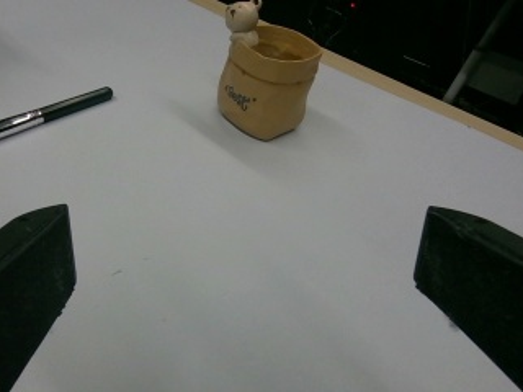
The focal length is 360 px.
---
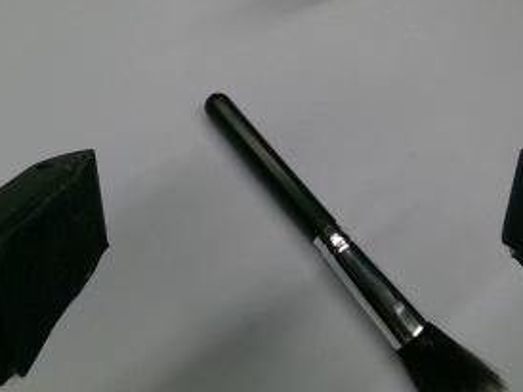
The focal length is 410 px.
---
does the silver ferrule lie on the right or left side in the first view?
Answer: left
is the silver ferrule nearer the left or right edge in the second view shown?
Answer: right
